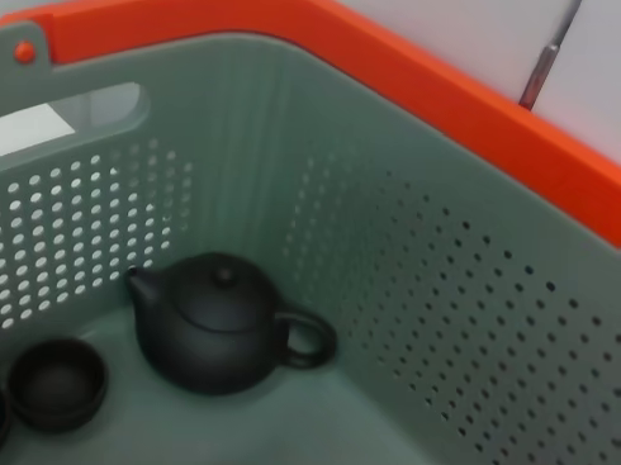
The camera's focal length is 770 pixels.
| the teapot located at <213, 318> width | 9 centimeters |
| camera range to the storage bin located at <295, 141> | 37 centimeters |
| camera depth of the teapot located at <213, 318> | 38 centimeters |
